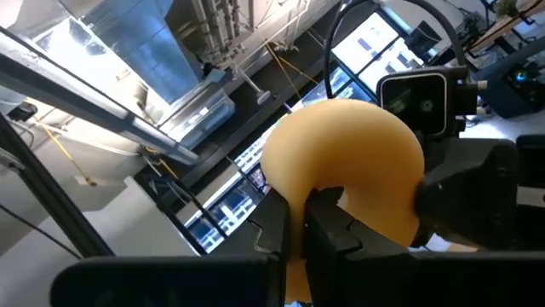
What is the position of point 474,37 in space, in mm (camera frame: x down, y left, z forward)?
(-1290, -2313, 3108)

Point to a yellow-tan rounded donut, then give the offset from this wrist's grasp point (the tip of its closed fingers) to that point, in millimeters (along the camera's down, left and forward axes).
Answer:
(345, 158), offset (-16, -16, -11)

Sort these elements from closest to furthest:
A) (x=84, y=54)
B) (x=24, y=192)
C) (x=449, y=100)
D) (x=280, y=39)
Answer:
(x=449, y=100) → (x=84, y=54) → (x=24, y=192) → (x=280, y=39)

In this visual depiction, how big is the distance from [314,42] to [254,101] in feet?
5.141

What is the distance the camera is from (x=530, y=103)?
2605 millimetres

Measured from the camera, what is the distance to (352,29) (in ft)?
15.916

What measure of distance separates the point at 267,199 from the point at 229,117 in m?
4.689

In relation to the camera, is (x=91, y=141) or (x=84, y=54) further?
(x=91, y=141)

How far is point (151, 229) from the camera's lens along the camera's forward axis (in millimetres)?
3958

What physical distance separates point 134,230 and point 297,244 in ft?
14.531

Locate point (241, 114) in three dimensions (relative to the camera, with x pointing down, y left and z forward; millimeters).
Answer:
(-613, 492, 4672)

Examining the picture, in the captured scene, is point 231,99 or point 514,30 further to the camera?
point 231,99

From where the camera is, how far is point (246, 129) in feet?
15.192

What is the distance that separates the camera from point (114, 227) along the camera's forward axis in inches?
153.55

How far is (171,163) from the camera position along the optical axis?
458.4cm

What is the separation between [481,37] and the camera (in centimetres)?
296.8

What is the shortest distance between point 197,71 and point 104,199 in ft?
8.443

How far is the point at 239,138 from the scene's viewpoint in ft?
15.146
